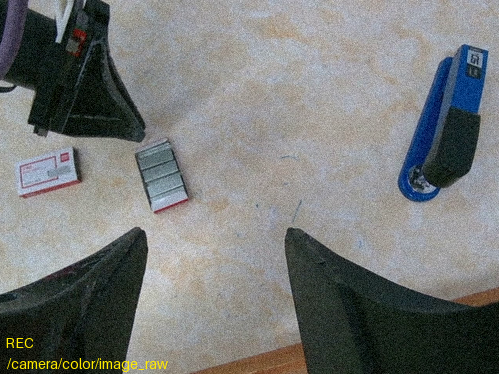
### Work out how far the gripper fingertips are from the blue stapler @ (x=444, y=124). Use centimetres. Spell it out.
twenty-four centimetres

